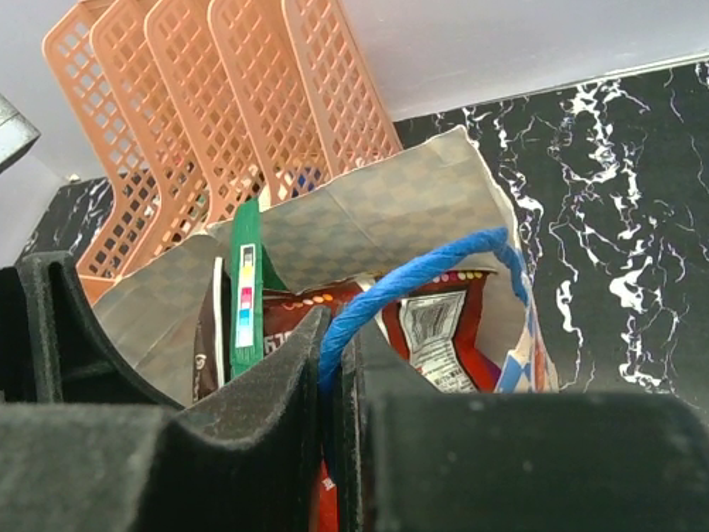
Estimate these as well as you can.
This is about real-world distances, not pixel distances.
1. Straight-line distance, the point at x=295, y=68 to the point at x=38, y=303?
19.2 inches
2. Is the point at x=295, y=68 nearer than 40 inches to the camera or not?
Yes
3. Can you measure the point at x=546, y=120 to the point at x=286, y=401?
24.5 inches
